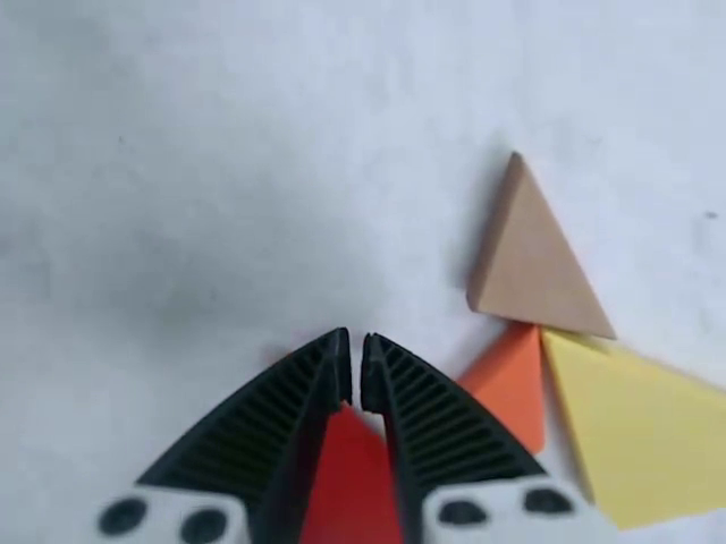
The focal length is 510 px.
(1) Find the distance between the spot at x=674, y=240 and the camera. Report lengths in m. No need to be exact.
Solution: 0.11 meters
(2) Is the spot at x=393, y=262 farther from the camera than the spot at x=39, y=510? (yes/no)
Solution: No
(3) I want to know how far the spot at x=200, y=467 is from the spot at x=674, y=240. Report lengths in m. No need to be exact.
Solution: 0.10 meters
